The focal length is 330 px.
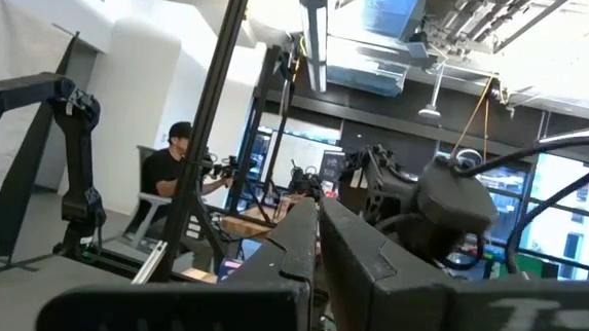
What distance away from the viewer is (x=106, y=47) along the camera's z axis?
12.848 feet

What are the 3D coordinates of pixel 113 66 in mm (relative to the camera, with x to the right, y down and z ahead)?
(-2139, -1173, 3907)

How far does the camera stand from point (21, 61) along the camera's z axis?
2.486 meters

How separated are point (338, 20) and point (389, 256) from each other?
3567mm

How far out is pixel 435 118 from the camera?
4.678 meters

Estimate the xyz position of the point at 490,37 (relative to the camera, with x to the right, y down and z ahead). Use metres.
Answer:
(2.013, -1.312, 3.423)

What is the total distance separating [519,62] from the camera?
3.673 m

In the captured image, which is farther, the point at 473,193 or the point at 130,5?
the point at 130,5

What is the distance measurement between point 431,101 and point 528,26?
5.524 feet

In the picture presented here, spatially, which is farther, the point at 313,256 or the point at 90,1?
the point at 90,1

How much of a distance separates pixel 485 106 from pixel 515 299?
17.463 ft

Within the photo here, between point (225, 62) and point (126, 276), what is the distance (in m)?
0.549

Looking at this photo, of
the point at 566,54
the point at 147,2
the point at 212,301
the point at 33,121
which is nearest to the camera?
the point at 212,301

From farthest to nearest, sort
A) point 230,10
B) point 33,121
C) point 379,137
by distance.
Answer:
point 379,137, point 33,121, point 230,10

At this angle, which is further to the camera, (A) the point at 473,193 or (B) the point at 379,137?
(B) the point at 379,137

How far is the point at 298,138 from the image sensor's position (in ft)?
15.823

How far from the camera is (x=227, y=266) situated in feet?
2.265

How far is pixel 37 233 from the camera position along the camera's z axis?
301.5 cm

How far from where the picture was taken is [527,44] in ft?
11.056

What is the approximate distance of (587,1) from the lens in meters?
2.739

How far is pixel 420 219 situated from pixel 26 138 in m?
3.217

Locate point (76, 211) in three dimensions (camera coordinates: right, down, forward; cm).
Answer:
(-50.3, 10.6, 76.7)

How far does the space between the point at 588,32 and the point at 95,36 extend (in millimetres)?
4951
